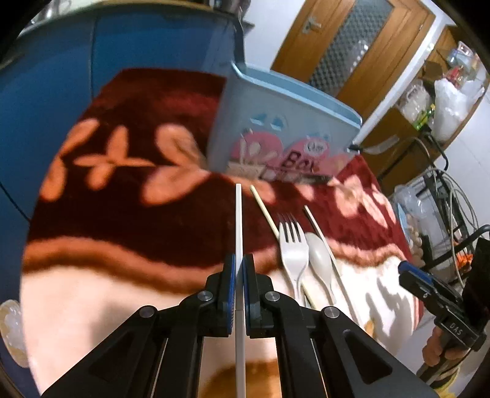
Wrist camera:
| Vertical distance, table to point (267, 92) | 3.8 inches |
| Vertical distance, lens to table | 5.7 inches |
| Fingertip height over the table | 0.9 inches |
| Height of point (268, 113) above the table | 3.1 inches |
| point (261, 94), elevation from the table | 3.7 inches |
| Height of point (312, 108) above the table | 3.9 inches |
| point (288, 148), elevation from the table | 1.8 inches |
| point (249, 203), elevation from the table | 0.0 inches |
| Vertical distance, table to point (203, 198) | 0.0 inches |
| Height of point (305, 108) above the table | 3.8 inches |
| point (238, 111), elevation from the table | 2.8 inches |
